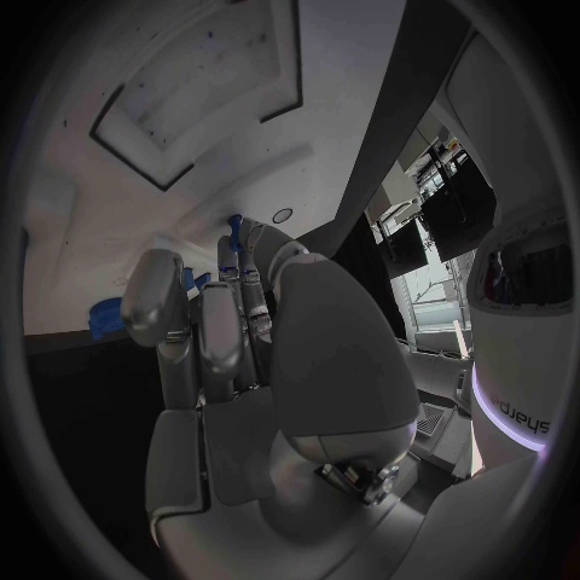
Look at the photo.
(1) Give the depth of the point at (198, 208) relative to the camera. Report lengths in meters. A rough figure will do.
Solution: Approximately 0.10 m.
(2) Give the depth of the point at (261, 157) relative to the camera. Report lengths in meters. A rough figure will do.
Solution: Approximately 0.09 m.
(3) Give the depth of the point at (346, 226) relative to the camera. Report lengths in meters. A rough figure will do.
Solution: Approximately 0.33 m.
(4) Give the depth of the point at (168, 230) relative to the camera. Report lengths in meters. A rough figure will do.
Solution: Approximately 0.10 m.
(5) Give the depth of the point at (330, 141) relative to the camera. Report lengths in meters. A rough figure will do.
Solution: Approximately 0.10 m.
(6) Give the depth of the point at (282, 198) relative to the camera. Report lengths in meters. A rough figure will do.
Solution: Approximately 0.13 m.
